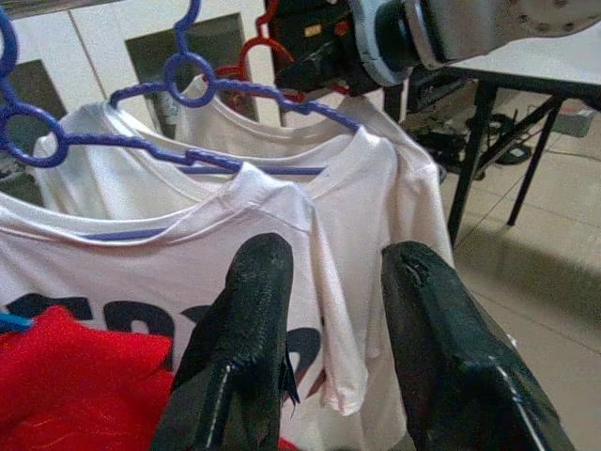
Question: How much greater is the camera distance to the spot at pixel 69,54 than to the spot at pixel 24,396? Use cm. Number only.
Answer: 41.2

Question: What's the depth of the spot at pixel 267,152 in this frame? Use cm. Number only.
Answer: 35.0

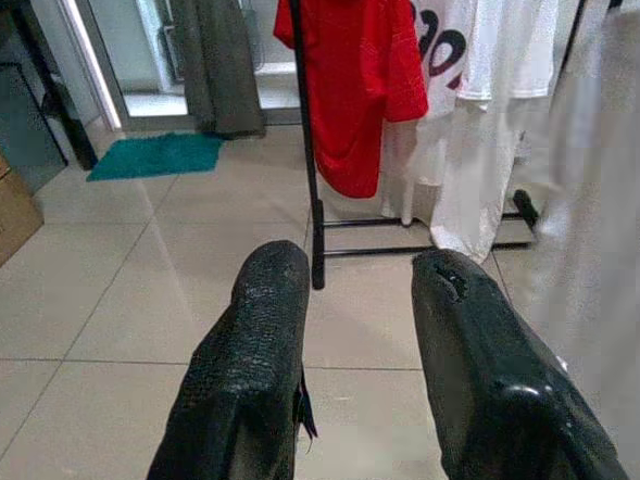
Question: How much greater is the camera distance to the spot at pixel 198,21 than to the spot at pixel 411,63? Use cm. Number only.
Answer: 65.2

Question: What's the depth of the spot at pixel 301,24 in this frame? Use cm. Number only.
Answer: 88.6

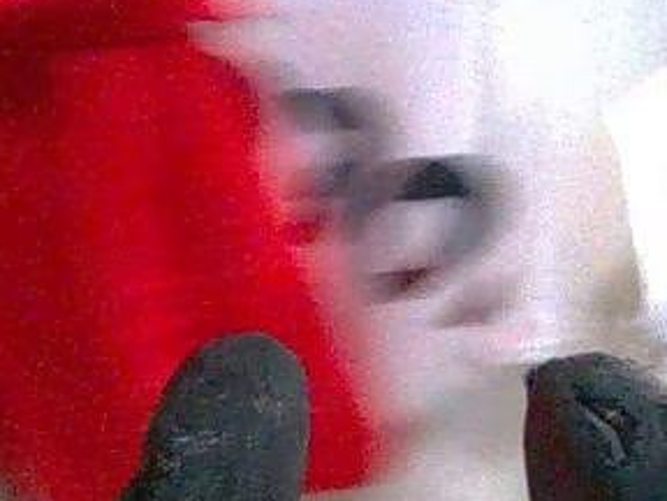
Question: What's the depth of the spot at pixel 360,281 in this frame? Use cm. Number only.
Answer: 53.6

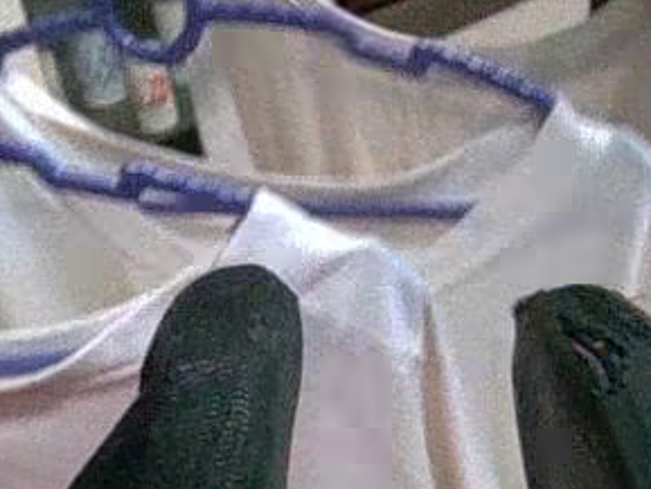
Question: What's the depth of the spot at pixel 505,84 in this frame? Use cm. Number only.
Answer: 29.8

